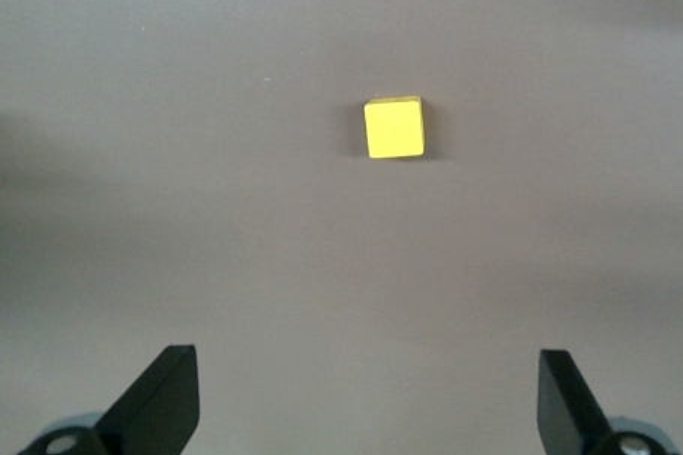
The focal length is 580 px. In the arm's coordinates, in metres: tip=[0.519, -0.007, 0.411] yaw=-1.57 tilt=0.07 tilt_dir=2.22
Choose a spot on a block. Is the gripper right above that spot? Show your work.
Block: at (394, 129)
Going straight down, the gripper lands at: (419, 153)
Error right in the image: about -0.023 m
Error up in the image: about 0.022 m
Image right, in the arm's axes = (cos(yaw), sin(yaw)) = (cos(-1.57), sin(-1.57)) = (0.001, -1.000)
Image up, in the arm's axes = (-sin(yaw), cos(yaw)) = (1.000, 0.001)
Move = error right * image right + error up * image up = -0.023 * (0.001, -1.000) + 0.022 * (1.000, 0.001) = (0.022, 0.023) m
New position = tip + move = (0.519, -0.007) + (0.022, 0.023) = (0.541, 0.016) m
Distance to move = sqrt(0.022^2 + 0.023^2) = 0.032 m
Lined up (within 0.02 m)? 0.032 >= 0.02, so no
